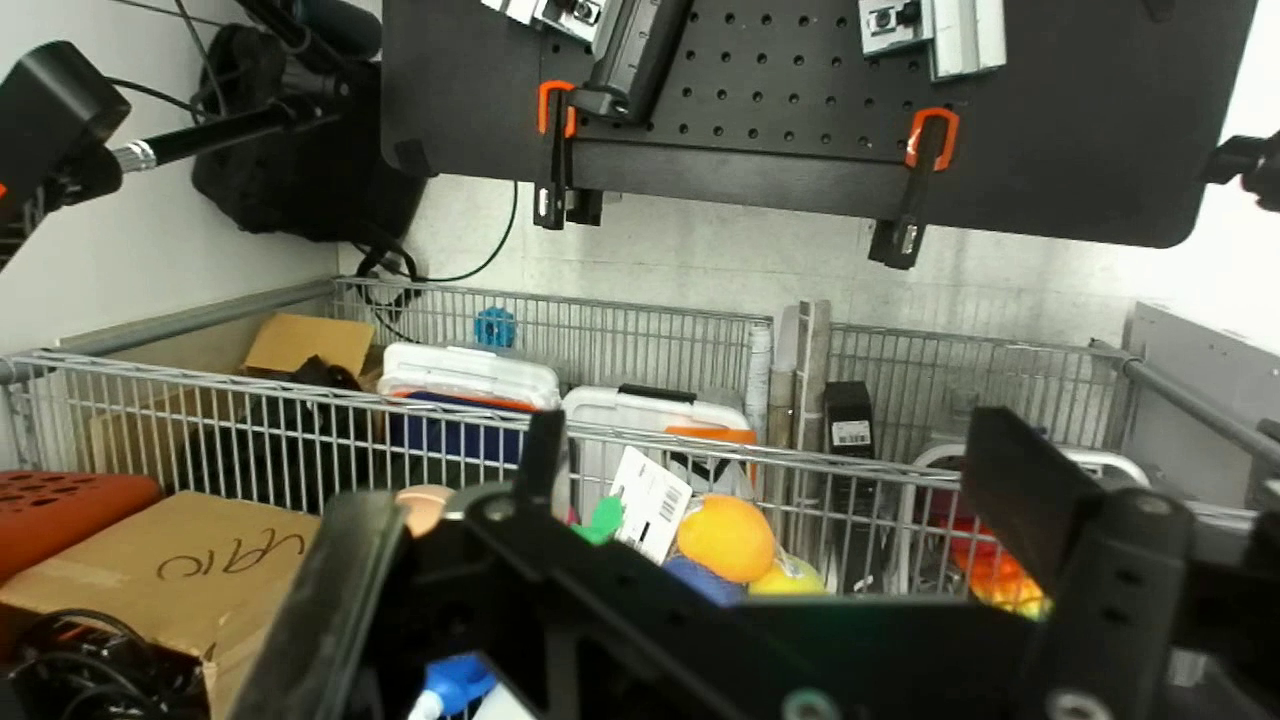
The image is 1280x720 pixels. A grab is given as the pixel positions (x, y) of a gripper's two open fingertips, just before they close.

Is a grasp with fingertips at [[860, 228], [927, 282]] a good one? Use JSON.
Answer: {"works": true}

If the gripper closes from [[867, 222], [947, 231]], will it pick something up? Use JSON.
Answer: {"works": true}

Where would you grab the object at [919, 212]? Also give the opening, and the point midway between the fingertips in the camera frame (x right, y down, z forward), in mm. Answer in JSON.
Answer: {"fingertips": [[888, 183], [942, 190]], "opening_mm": 36, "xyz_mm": [190, -119, 504]}

